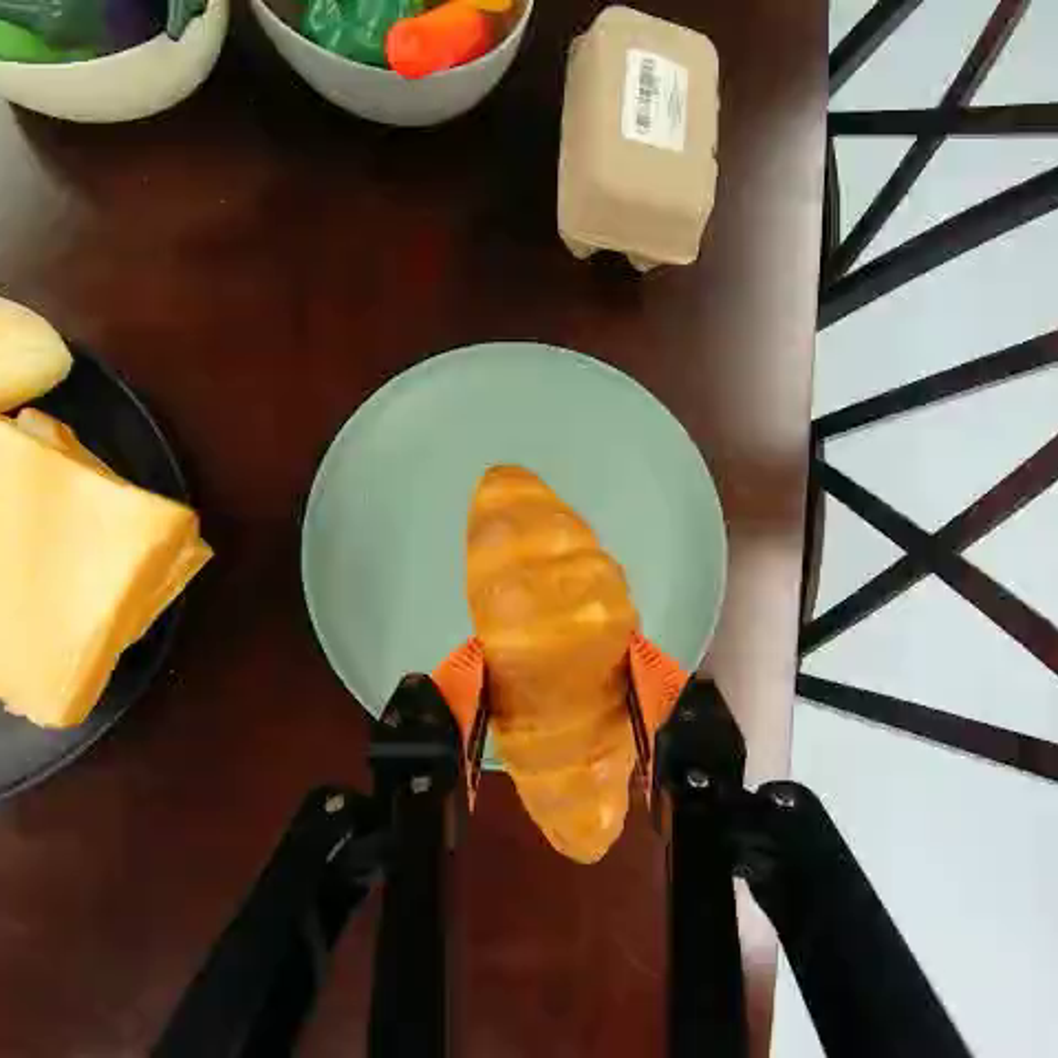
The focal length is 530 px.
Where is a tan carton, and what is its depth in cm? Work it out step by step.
Position in the image: (638, 166)
Endpoints: (563, 133), (715, 144)
Span in the image = sqrt((715 - 563)^2 + (144 - 133)^2) = 152 px
Real span: about 9.0 cm
Distance from the camera = focal length * real span / span in the image = 530 * 9.0 / 152 = 31.4 cm
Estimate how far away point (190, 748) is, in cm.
27.7
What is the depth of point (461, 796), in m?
0.136
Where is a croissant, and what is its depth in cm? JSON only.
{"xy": [549, 600], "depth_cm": 16.6}
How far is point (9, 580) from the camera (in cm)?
22.6
